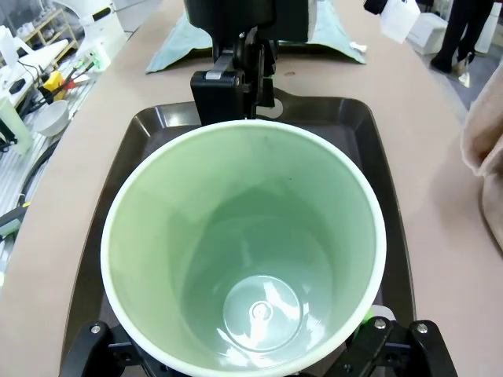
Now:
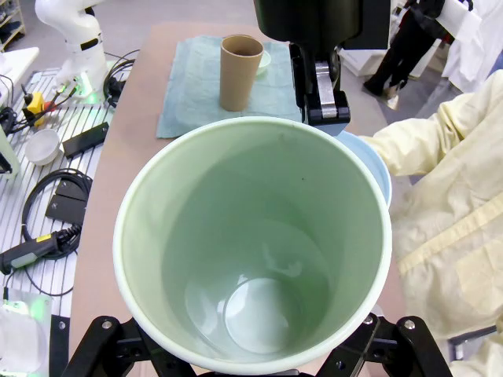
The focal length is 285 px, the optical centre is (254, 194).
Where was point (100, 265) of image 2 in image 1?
[45, 213]
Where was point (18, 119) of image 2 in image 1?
[37, 99]
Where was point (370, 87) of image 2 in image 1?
[437, 64]
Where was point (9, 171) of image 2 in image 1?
[14, 142]
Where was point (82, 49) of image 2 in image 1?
[95, 19]
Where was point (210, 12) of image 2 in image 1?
hidden
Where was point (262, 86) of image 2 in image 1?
hidden
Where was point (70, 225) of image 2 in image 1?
hidden
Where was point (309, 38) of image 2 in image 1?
moved
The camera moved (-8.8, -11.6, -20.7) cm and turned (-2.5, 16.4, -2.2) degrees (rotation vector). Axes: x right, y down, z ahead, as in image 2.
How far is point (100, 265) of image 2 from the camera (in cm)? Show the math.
Same point in image 1: (45, 213)
Lens distortion: too large to triangulate
Depth ≈ 41.7 cm
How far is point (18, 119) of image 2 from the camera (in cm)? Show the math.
Same point in image 1: (37, 99)
Lens distortion: too large to triangulate
Depth ≈ 64.9 cm
